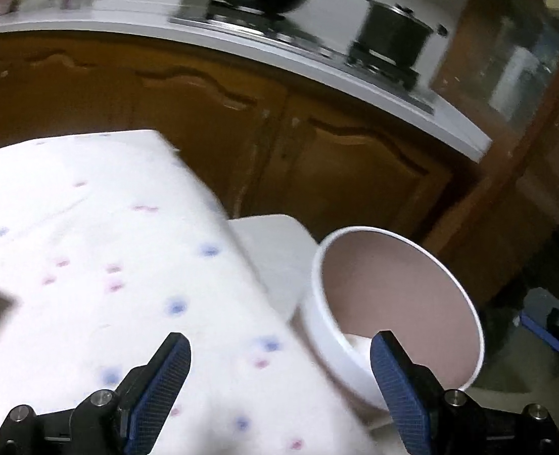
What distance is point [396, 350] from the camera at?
0.093 meters
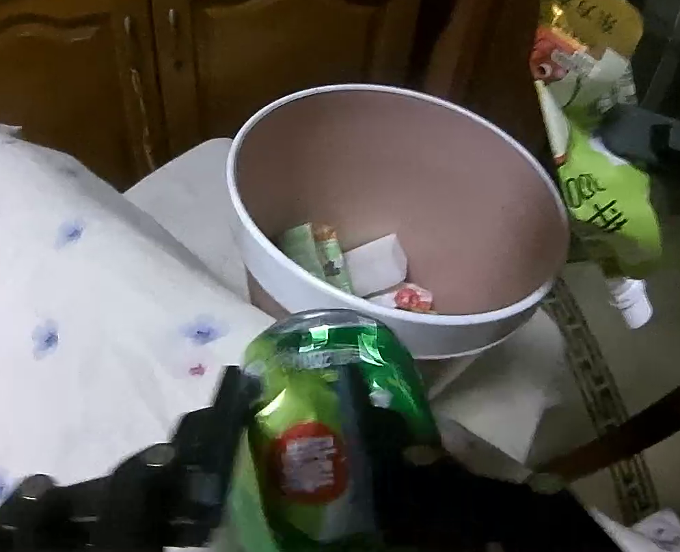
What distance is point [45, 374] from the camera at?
0.146 meters
